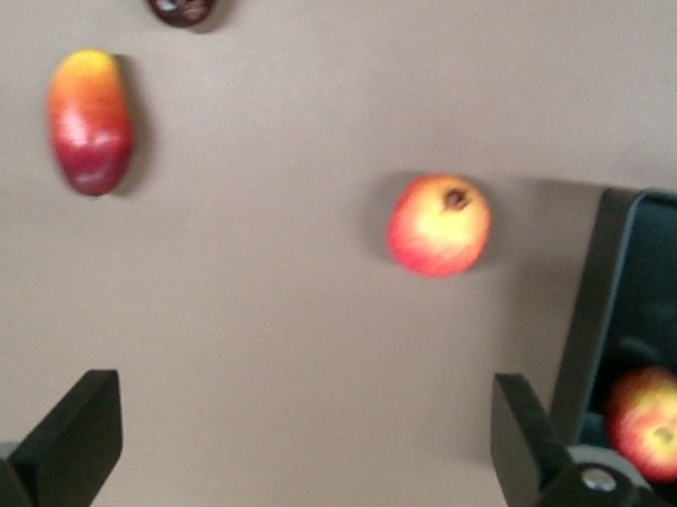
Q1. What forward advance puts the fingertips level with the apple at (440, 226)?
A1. about 285 millimetres

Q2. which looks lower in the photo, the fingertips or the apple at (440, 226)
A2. the fingertips

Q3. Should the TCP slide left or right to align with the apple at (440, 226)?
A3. right

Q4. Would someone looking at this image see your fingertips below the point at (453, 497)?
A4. no

